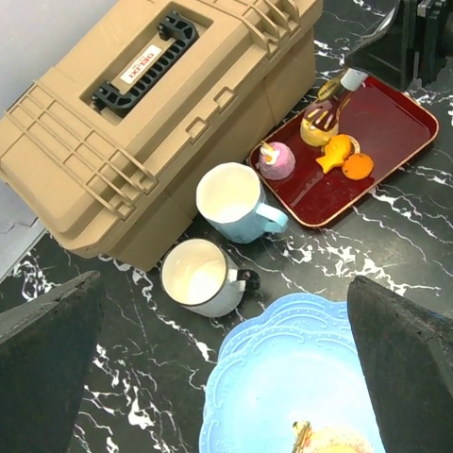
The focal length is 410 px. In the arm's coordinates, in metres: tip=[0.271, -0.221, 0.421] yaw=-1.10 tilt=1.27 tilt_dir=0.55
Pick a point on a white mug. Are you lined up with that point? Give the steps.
White mug: pixel (204, 282)
Spot straight below the gripper: (288, 341)
Gap right in the image ≈ -0.113 m
Gap up in the image ≈ 0.088 m
Image right, in the arm's axes = (cos(yaw), sin(yaw)) = (cos(-1.10), sin(-1.10)) = (0.454, -0.891)
Image up, in the arm's axes = (-sin(yaw), cos(yaw)) = (0.891, 0.454)
Move = gap right × image right + gap up × image up = -0.113 × (0.454, -0.891) + 0.088 × (0.891, 0.454) = (0.027, 0.141) m
Target = tip + move = (0.271, -0.221) + (0.027, 0.141) = (0.298, -0.080) m
Length of the move = √(0.027² + 0.141²) = 0.144 m
Lined up (within 0.02 m)? 0.144 ≥ 0.02, so no
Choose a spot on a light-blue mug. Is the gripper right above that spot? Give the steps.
Light-blue mug: pixel (231, 197)
Spot straight below the gripper: (288, 341)
Gap right in the image ≈ -0.074 m
Gap up in the image ≈ 0.188 m
Image right, in the arm's axes = (cos(yaw), sin(yaw)) = (cos(-1.10), sin(-1.10)) = (0.454, -0.891)
Image up, in the arm's axes = (-sin(yaw), cos(yaw)) = (0.891, 0.454)
Move = gap right × image right + gap up × image up = -0.074 × (0.454, -0.891) + 0.188 × (0.891, 0.454) = (0.134, 0.151) m
Target = tip + move = (0.271, -0.221) + (0.134, 0.151) = (0.405, -0.070) m
Length of the move = √(0.134² + 0.151²) = 0.202 m
Lined up (within 0.02 m)? 0.202 ≥ 0.02, so no
